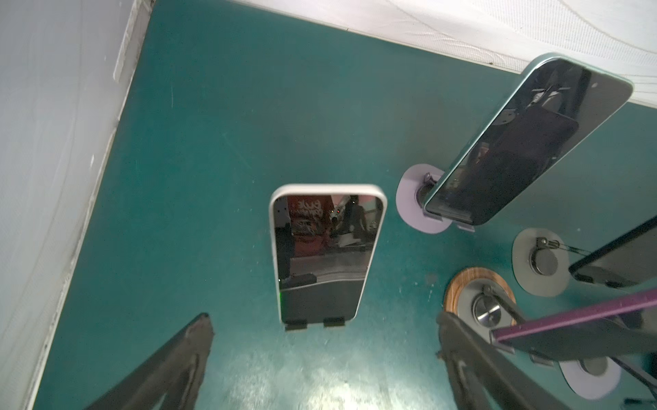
Question: Tell me which of the spot at pixel column 532, row 95 and the spot at pixel column 392, row 189 sits nearer to the lens.
Answer: spot at pixel column 532, row 95

Question: please estimate depth for the spot at pixel column 255, row 394
[millimeters] Just the number.
Answer: 253

Question: If I'm looking through this camera, how far away is the spot at pixel column 546, row 381, in millimeters? Just the number.
Answer: 282

Question: Seen from the camera, which is farther off, the spot at pixel column 554, row 102 or the spot at pixel column 414, row 110?
Answer: spot at pixel column 414, row 110

Question: what depth is the spot at pixel column 415, row 195 at
[millimeters] Just the number.
Answer: 300

Question: Kindly provide the distance between the spot at pixel column 546, row 381 and the spot at pixel column 392, row 189. [millimeters] Just the number.
Answer: 289

